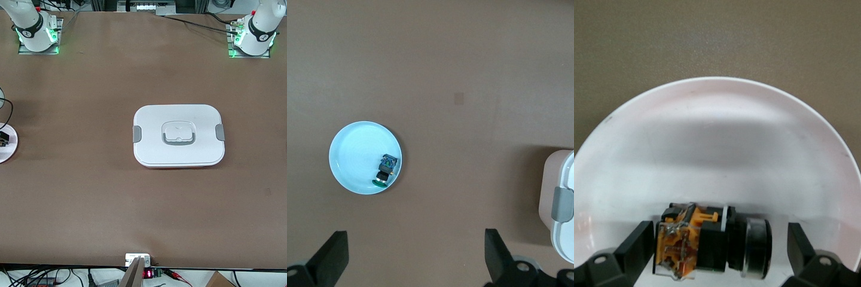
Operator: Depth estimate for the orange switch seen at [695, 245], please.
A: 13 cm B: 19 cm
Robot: A: 13 cm
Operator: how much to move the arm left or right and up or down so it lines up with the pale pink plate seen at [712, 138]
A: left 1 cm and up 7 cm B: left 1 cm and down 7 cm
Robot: A: left 1 cm and up 7 cm
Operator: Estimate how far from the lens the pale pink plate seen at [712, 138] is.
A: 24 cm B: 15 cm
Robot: B: 15 cm
